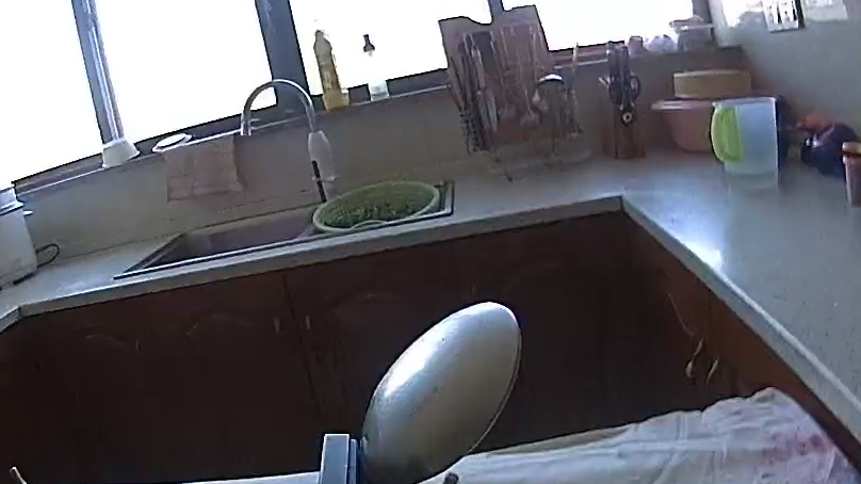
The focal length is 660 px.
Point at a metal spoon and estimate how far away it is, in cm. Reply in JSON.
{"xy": [437, 400], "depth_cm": 10.4}
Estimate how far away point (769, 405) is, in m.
0.52
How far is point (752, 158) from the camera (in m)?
1.02
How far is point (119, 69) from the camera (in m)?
2.07
